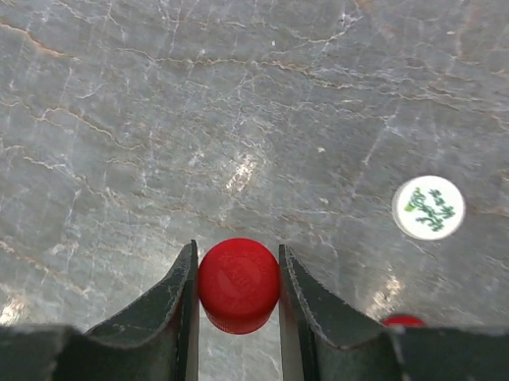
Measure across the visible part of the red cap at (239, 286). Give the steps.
Real size ~ 3.4 cm
Endpoints: (239, 238), (239, 334)
Size in pixels = 334 - 238 = 96 px
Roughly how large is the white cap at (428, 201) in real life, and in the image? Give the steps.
Real size ~ 2.9 cm
Endpoints: (428, 176), (428, 240)
Size in pixels = 240 - 176 = 64 px
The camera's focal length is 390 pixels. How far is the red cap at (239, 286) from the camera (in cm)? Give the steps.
Distance = focal length * real size / size in pixels = 390 * 3.4 / 96 = 13.8 cm
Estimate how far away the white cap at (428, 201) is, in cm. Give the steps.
Distance = focal length * real size / size in pixels = 390 * 2.9 / 64 = 17.7 cm
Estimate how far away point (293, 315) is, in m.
0.086
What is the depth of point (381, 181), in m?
0.189
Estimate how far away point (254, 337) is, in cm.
20.0
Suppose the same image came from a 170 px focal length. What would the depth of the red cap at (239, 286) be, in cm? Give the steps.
Distance = focal length * real size / size in pixels = 170 * 3.4 / 96 = 6.0 cm
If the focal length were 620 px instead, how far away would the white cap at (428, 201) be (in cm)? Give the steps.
Distance = focal length * real size / size in pixels = 620 * 2.9 / 64 = 28.1 cm
